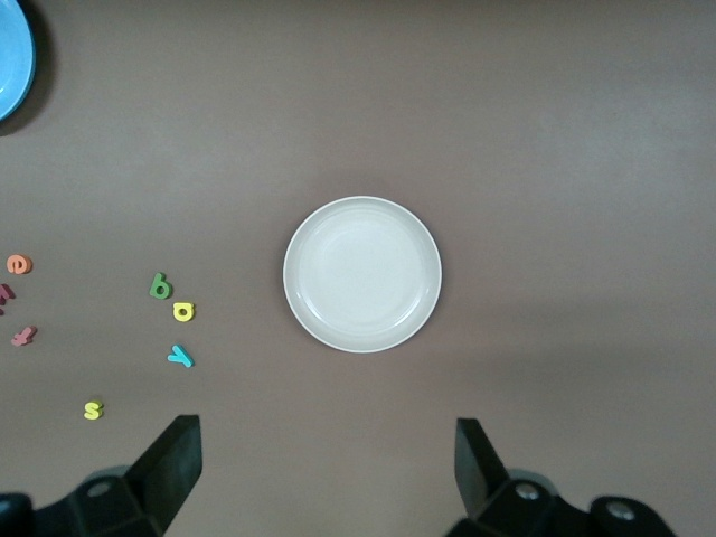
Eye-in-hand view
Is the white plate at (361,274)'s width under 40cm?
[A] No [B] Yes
B
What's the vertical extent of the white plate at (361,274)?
1.6cm
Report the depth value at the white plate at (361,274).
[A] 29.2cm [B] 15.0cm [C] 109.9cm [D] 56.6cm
D
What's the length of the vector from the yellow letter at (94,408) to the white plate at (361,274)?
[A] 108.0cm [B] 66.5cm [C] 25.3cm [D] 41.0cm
D
